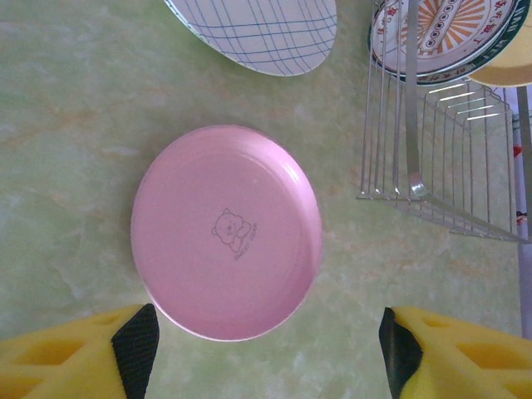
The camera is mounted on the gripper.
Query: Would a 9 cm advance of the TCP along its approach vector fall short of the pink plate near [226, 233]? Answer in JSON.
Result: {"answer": true}
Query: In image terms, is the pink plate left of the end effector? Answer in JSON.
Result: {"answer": true}
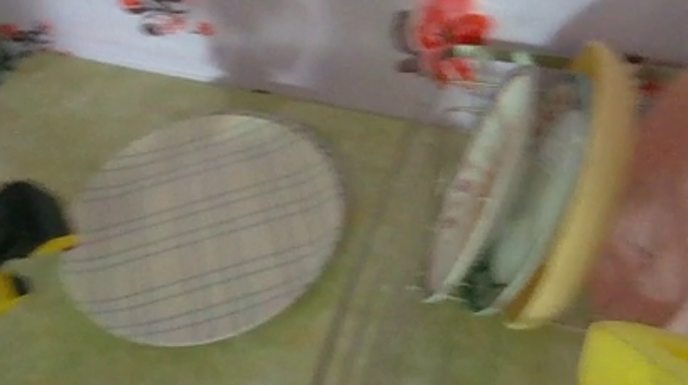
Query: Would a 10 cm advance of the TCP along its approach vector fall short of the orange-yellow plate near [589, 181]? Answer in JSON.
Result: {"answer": true}
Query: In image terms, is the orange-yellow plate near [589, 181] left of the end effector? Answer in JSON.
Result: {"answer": false}
